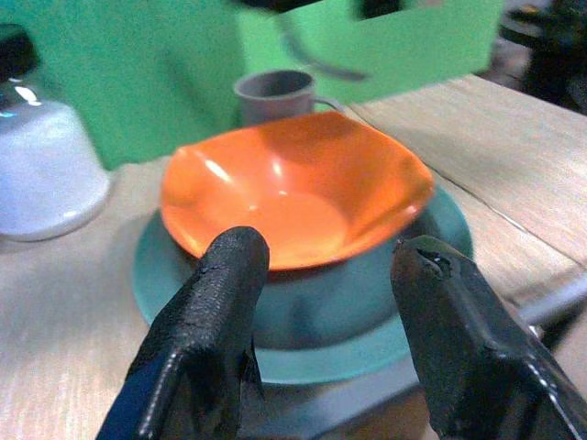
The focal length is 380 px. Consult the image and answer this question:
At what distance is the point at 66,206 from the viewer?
1.101 feet

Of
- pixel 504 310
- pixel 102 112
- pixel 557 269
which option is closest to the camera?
pixel 504 310

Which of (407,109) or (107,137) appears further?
(407,109)

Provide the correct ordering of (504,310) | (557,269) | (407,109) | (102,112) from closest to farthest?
(504,310)
(557,269)
(102,112)
(407,109)

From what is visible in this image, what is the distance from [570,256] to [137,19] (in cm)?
42.1

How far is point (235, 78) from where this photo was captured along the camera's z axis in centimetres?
42.2

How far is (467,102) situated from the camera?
1.621 feet

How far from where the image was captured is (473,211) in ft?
1.027

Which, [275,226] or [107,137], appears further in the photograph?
[107,137]

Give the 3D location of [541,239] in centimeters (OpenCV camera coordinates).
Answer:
(18.7, 1.4, 28.4)

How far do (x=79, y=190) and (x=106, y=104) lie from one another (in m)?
0.102

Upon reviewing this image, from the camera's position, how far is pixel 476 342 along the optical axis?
0.061m

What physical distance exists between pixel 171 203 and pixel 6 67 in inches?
6.22

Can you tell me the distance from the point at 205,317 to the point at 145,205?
33.5 cm

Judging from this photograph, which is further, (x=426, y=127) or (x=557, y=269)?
(x=426, y=127)

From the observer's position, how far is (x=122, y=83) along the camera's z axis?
380 mm

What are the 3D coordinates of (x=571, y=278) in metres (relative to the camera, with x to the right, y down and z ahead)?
(0.188, 0.039, 0.254)

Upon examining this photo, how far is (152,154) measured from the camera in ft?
1.428

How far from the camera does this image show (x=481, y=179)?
0.353m

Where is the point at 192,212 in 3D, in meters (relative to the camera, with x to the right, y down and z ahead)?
(-0.074, -0.006, 0.263)

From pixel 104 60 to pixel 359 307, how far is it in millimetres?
335

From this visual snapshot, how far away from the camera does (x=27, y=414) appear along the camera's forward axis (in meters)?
0.215

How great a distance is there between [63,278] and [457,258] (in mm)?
313
